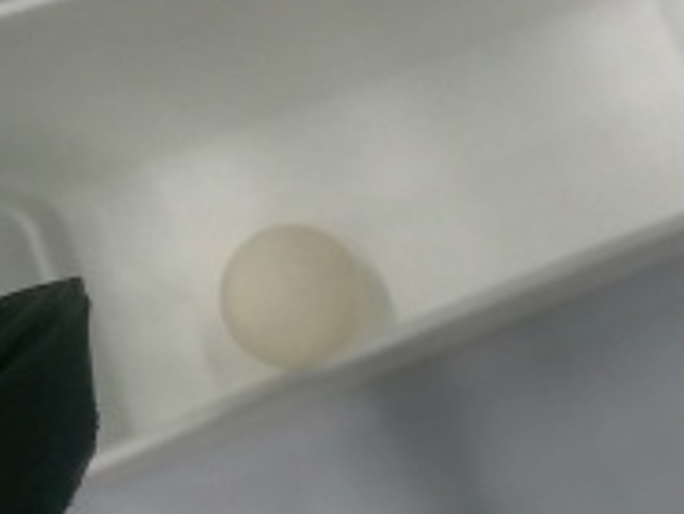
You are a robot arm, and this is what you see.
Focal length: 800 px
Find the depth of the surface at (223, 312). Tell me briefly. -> 24.7 cm, roughly.
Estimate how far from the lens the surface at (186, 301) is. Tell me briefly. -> Estimated at 24.7 cm.
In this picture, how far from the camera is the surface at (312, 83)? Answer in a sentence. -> Its depth is about 24.9 cm.
